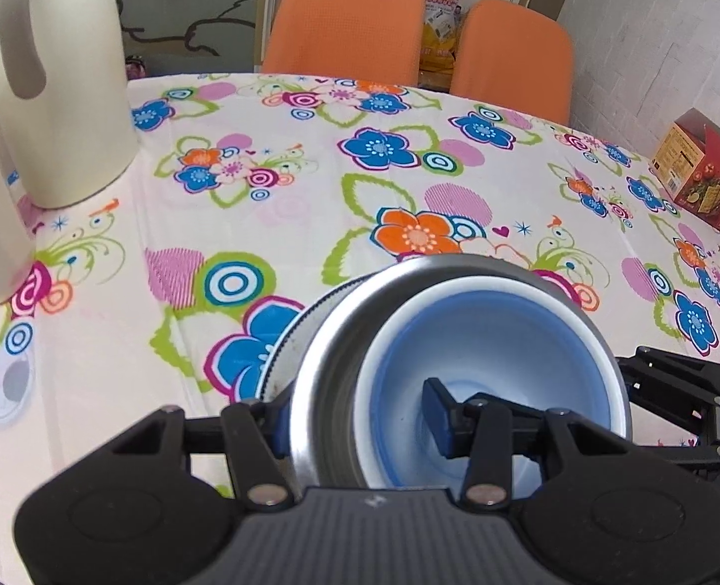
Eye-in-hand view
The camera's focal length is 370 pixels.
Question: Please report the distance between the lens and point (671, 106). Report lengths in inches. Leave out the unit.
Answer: 23.2

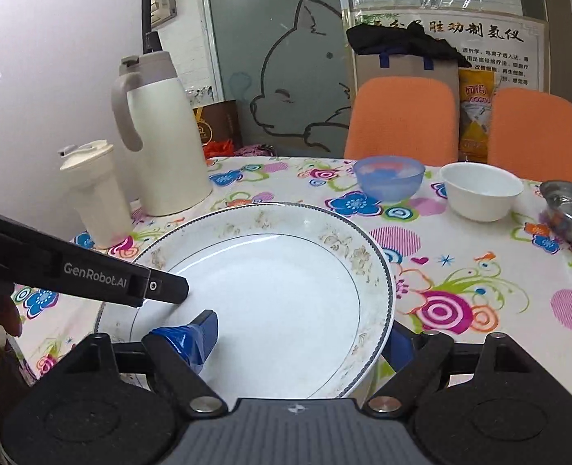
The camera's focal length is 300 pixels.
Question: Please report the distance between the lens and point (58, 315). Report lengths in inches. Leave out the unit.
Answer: 10.7

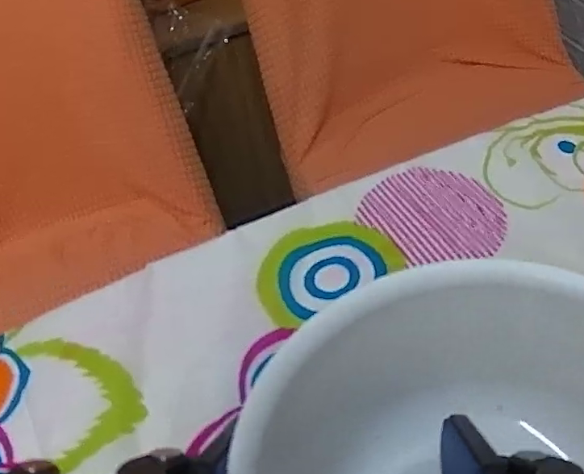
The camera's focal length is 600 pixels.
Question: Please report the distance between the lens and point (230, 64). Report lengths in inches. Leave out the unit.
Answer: 33.2

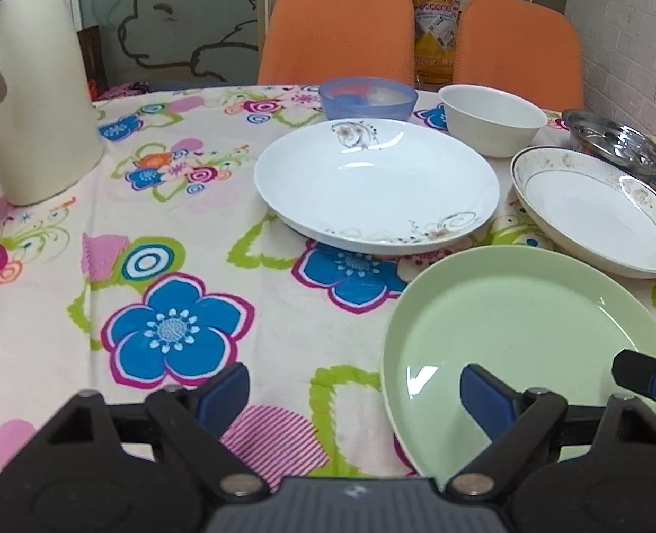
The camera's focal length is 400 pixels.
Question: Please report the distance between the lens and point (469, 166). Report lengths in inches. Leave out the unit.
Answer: 11.6

